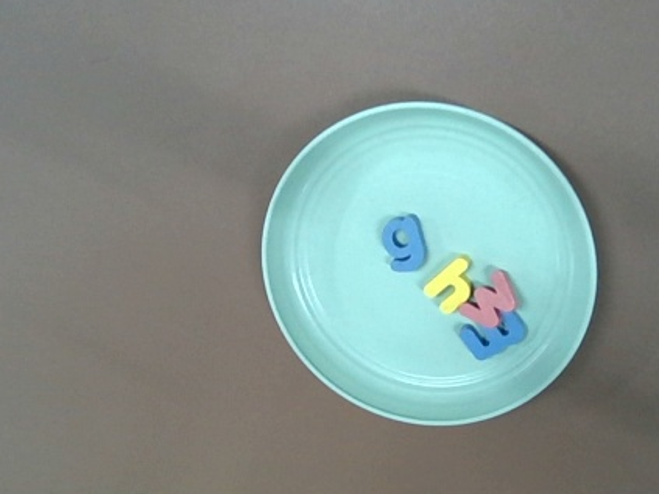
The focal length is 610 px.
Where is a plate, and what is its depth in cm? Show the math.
Pixel: (491, 201)
Edges: (264, 264), (595, 264)
Size in pixels = 595 - 264 = 331 px
True size ≈ 19.8 cm
Distance = focal length × true size / size in pixels = 610 × 19.8 / 331 = 36.5 cm
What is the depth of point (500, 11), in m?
0.316
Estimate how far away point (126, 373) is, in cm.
48.8
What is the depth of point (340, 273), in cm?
39.6
